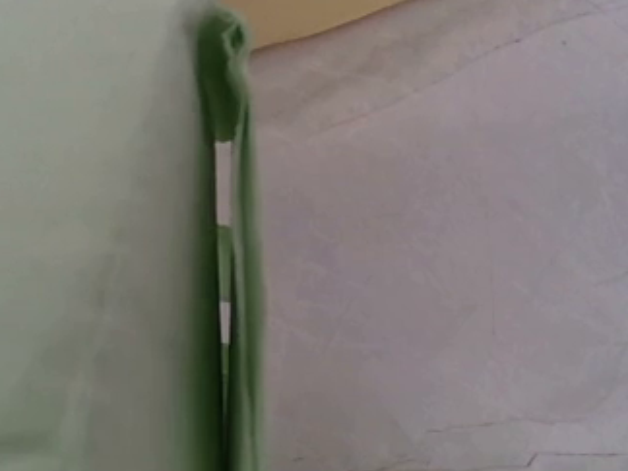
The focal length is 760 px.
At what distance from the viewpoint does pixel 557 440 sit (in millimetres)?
194

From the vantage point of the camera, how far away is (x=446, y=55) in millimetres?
227

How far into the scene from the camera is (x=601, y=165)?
0.691 ft

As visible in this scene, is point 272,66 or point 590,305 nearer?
point 590,305

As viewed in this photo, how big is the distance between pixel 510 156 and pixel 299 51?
0.07 meters

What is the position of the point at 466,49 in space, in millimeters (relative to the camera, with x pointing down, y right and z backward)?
(-53, 43, -226)

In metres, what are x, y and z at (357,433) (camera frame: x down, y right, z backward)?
(0.052, 0.011, -0.202)

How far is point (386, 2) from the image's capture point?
0.23 m

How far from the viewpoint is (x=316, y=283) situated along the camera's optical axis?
0.706ft

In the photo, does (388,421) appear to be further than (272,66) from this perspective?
No

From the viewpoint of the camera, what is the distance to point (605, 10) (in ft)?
0.73

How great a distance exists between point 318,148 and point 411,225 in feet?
0.12

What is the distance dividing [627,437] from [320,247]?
89mm

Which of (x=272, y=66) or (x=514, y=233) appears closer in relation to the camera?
(x=514, y=233)

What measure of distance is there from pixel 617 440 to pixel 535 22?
11.4 centimetres

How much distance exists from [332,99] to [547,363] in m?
0.09

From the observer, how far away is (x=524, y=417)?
0.20 meters

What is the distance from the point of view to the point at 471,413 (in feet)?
0.65

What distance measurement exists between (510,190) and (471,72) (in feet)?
0.12

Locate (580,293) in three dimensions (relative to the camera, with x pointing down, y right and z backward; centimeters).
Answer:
(1.5, 6.6, -20.3)

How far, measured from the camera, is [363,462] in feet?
0.66
